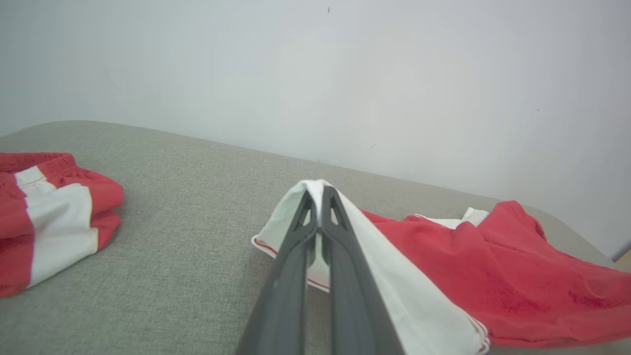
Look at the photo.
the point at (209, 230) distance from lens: 23.0 cm
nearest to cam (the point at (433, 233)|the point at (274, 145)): the point at (433, 233)
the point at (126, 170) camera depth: 28.0 cm
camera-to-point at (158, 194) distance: 25.6 cm
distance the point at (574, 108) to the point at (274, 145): 75.5 cm
